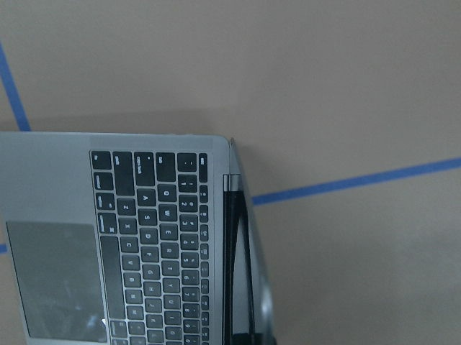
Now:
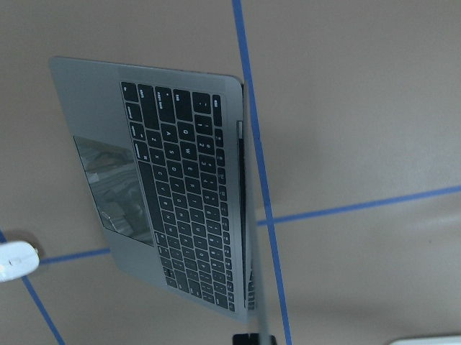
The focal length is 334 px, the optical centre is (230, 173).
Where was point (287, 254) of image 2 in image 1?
out of view
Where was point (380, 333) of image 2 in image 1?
out of view
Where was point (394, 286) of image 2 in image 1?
out of view
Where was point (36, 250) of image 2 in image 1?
out of view
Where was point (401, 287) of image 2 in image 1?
out of view
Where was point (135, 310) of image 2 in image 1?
out of view
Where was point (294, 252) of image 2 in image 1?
out of view
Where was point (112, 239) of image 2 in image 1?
out of view
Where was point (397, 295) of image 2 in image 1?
out of view
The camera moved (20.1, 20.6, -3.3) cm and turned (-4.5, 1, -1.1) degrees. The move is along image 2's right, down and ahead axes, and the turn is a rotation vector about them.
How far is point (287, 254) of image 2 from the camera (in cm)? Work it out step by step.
Match in image 1: out of view, so can't triangulate
Estimated depth ≈ 52.8 cm
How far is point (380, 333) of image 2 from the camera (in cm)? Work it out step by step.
Match in image 1: out of view, so can't triangulate
Estimated depth ≈ 60.3 cm
